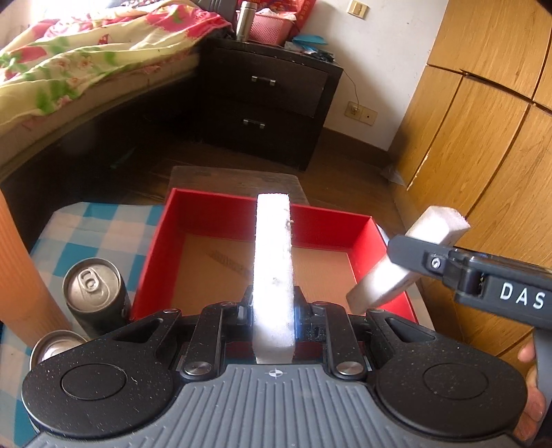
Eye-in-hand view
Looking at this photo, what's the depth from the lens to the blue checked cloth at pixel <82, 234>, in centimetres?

~28.8 cm

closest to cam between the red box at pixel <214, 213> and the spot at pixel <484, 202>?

the red box at pixel <214, 213>

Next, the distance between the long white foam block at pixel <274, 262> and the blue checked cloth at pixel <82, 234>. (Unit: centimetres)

~31.5 cm

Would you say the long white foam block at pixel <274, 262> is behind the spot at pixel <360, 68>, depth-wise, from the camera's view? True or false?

false

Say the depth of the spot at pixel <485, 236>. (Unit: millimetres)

~511 mm

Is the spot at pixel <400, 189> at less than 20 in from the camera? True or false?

false

